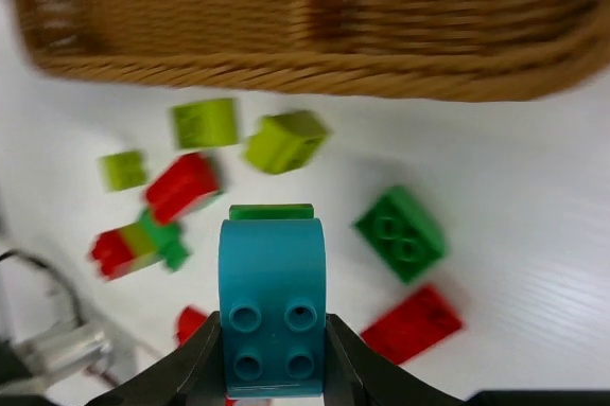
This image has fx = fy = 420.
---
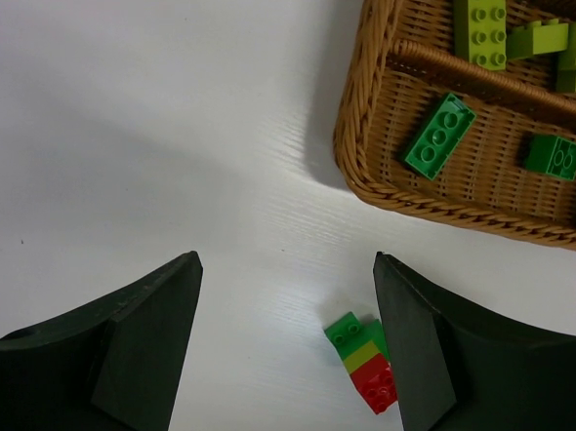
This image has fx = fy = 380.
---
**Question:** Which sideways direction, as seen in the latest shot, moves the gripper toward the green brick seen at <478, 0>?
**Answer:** right

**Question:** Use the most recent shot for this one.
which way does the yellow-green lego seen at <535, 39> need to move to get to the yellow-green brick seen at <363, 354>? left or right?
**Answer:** left

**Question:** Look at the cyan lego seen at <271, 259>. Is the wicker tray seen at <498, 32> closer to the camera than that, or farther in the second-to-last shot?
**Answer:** farther

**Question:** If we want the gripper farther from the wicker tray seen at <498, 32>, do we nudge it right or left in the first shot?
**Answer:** left

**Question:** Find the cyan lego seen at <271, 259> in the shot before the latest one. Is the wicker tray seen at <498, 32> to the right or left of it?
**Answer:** right

